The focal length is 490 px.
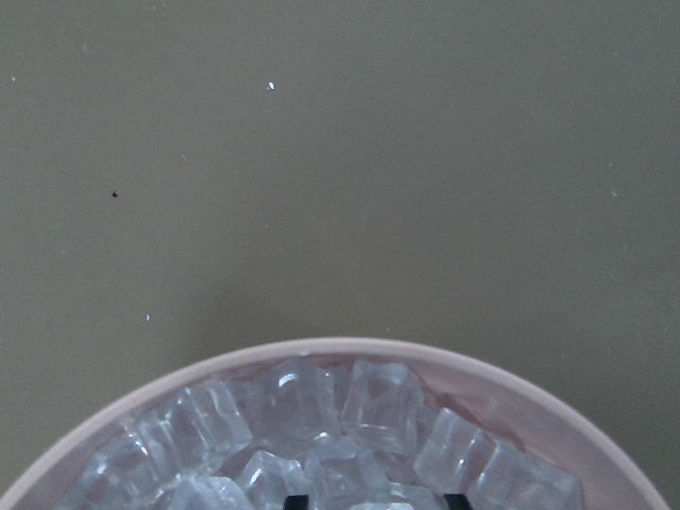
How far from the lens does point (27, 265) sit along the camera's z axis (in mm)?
207

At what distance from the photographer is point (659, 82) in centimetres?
22.5

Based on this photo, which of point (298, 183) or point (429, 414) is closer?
point (429, 414)

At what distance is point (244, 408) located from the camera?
0.162 m

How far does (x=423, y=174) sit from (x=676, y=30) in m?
0.137

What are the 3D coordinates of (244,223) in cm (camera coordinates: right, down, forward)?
(-4.1, -1.5, 21.3)

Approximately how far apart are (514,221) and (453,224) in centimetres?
2.8

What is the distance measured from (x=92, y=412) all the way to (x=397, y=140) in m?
0.175

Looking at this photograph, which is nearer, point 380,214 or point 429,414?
point 429,414

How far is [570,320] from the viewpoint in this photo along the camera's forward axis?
0.724ft

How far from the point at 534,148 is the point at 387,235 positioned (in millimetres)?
77

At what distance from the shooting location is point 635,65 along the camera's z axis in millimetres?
224

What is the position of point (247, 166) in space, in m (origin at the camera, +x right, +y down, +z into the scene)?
(-0.040, -0.040, 0.213)

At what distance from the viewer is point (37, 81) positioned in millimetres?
208

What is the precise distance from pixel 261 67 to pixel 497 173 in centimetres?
11.3

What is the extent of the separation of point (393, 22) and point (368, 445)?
0.175m

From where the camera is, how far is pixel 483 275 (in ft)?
0.718

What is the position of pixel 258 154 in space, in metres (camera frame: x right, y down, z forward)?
(-0.035, -0.045, 0.213)

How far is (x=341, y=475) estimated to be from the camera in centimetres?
16.1

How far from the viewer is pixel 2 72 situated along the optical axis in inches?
8.17
